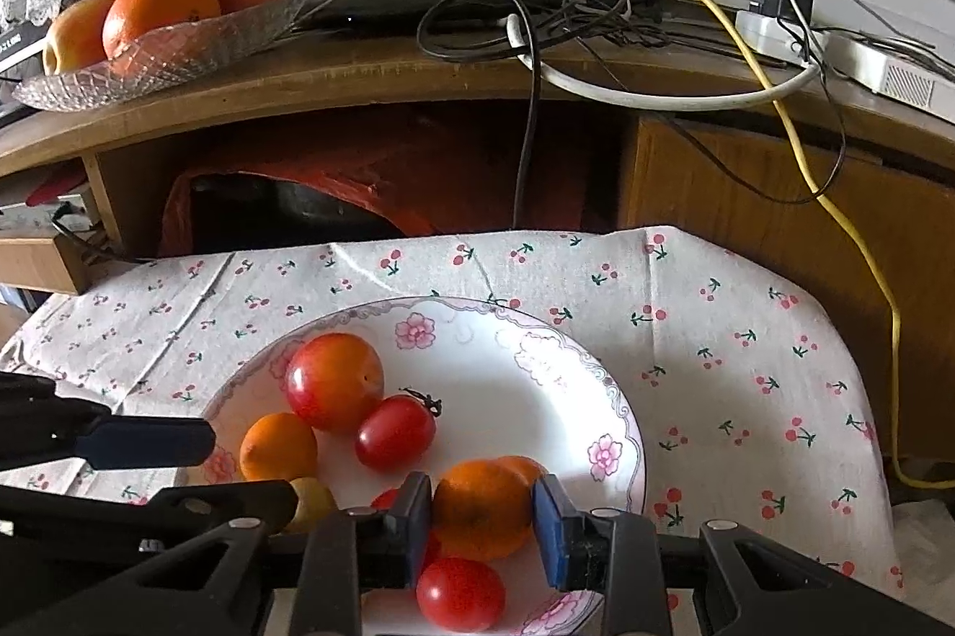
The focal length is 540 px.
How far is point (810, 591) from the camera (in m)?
0.06
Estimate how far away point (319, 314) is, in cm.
31.1
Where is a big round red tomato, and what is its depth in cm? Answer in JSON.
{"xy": [332, 383], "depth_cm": 21.3}
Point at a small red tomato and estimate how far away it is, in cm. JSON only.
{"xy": [396, 432], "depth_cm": 20.9}
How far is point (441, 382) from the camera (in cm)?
24.9
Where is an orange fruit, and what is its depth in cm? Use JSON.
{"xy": [481, 507], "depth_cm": 13.4}
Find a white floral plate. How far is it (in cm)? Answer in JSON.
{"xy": [517, 386], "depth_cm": 23.8}
